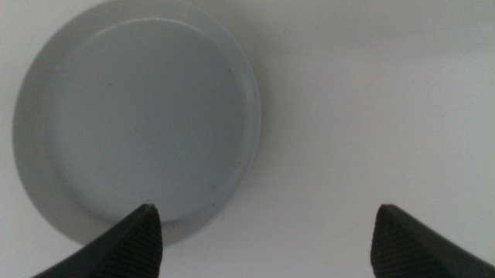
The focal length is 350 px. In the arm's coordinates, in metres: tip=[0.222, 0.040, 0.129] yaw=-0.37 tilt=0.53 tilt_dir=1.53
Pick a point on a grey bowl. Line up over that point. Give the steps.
Grey bowl: pixel (138, 116)
Spot straight below the gripper: (293, 210)
Gap right in the image: about -0.114 m
Gap up in the image: about 0.067 m
Image right, in the arm's axes = (cos(yaw), sin(yaw)) = (cos(-0.37), sin(-0.37)) = (0.932, -0.362)
Image up, in the arm's axes = (-sin(yaw), cos(yaw)) = (0.362, 0.932)
Move = gap right * image right + gap up * image up = -0.114 * (0.932, -0.362) + 0.067 * (0.362, 0.932) = (-0.082, 0.104) m
Goal = tip + move = (0.222, 0.040) + (-0.082, 0.104) = (0.140, 0.144) m
Distance to move = sqrt((-0.082)^2 + 0.104^2) = 0.132 m
Lined up before moving (within 0.02 m)? 0.132 >= 0.02, so no
